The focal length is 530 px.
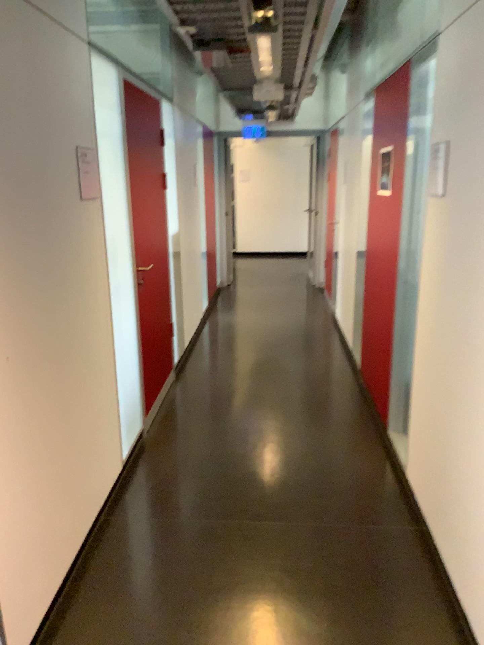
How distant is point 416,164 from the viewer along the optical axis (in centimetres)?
277

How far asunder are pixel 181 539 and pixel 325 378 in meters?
2.16

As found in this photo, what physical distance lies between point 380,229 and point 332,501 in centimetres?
184

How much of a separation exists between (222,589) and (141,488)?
0.83 m

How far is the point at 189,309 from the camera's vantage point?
4832 millimetres

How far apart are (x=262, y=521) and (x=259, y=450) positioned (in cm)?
67

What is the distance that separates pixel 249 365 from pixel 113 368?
207 centimetres

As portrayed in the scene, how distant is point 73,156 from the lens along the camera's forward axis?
2.09m

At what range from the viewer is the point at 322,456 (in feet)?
10.2

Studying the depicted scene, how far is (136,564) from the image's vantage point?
2256 millimetres

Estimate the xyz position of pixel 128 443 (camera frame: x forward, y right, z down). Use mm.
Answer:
(3006, -633, 721)

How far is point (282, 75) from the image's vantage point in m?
3.72

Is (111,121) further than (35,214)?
Yes

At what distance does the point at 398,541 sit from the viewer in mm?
2381

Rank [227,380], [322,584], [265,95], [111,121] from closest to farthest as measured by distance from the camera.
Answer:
[322,584], [111,121], [227,380], [265,95]

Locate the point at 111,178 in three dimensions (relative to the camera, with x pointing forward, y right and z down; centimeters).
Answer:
(252, -61, -64)

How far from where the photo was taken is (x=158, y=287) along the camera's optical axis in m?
3.43

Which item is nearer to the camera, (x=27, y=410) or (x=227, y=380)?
(x=27, y=410)

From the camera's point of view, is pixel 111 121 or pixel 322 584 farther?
pixel 111 121

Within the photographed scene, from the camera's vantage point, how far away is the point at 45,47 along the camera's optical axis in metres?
1.91

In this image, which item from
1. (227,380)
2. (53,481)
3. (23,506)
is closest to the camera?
(23,506)

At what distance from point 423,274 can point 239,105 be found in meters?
3.26

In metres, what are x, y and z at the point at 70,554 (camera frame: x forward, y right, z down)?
(2.08, -0.66, 0.93)
